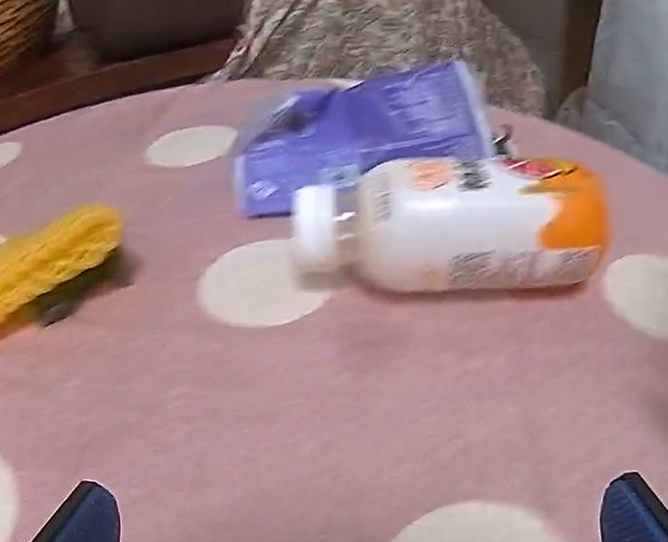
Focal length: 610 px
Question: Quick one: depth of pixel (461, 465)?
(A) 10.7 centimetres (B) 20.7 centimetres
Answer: B

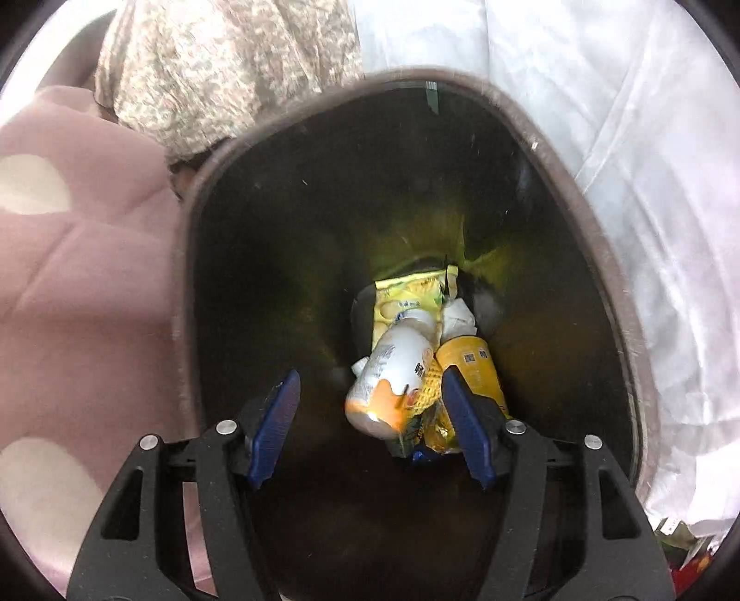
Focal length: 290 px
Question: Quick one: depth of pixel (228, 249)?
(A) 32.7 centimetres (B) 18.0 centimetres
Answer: B

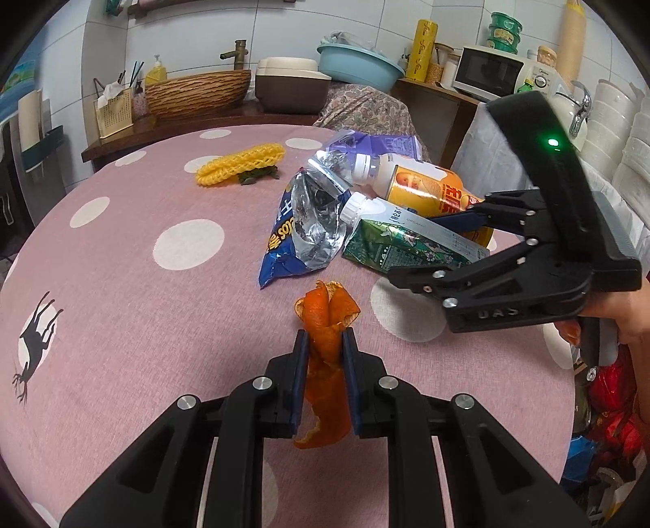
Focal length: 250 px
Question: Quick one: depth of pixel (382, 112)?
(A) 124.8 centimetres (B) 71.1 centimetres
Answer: B

